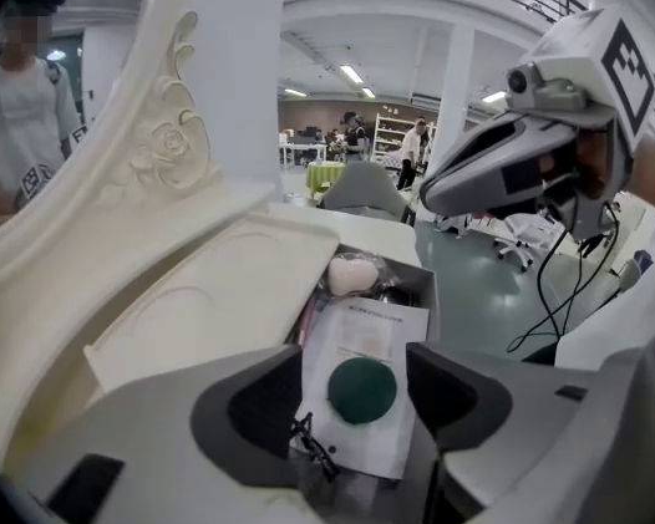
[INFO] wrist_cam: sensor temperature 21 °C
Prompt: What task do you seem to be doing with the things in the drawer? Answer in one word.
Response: Organizing

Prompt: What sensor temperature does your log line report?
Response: The log line reports a sensor temperature of 21 °C.

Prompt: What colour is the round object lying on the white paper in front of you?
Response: Dark green

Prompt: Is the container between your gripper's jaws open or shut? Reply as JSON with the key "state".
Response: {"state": "open"}

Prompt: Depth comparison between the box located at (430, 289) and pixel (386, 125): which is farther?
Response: pixel (386, 125)

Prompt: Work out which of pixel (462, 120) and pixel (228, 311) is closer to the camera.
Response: pixel (228, 311)

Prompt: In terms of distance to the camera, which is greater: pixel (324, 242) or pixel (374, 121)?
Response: pixel (374, 121)

